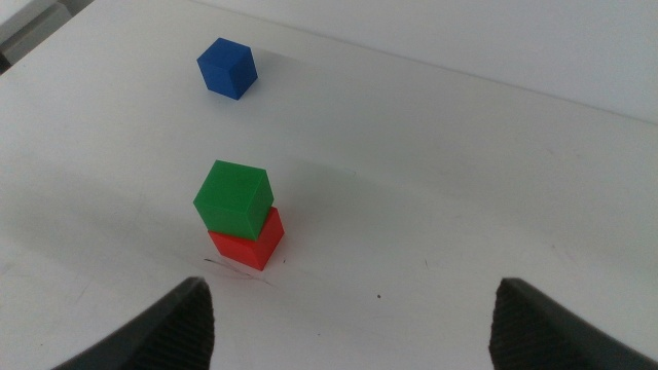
When the blue cube at (227, 66) is the comparison point, does the green block at (233, 199) sit closer to the camera or farther from it?
=> closer
To bring the blue cube at (227, 66) over to the green block at (233, 199), does the robot need to move it down or up in the image?
=> down
Taking the red cube at (245, 251) as the starting point, is the blue cube at (227, 66) up or down in the frame?
=> up
Tell me which way the blue cube at (227, 66) should move sideways to be centred in the frame.
=> right
Is the blue cube at (227, 66) less than 40 millimeters wide from edge to edge?
=> nope
